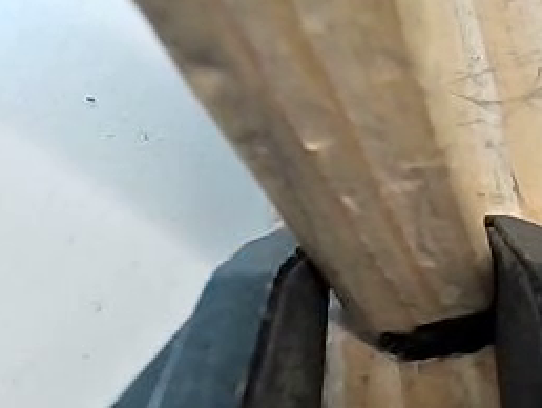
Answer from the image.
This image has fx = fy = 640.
**i need the depth for the spot at 265,282
Roughly is fine.**
73 mm

**What's the depth to the spot at 515,257? Roughly is fine.**
73 mm

**The spot at 335,245 — depth? Roughly is fine.**
75 mm

**Work out how far the spot at 515,257 is from the spot at 335,245. Roughly is fine.**
22 mm

**Looking at this photo, what's the depth of the spot at 519,154? Roughly is fine.**
113 mm

**How far does the camera sit from the spot at 356,165? Roughly is fine.**
66 mm

**Depth reading at the spot at 471,289? Roughly is fine.**
82 mm

**Give me the range from the camera to the spot at 227,348. Roughly is fine.**
66 mm

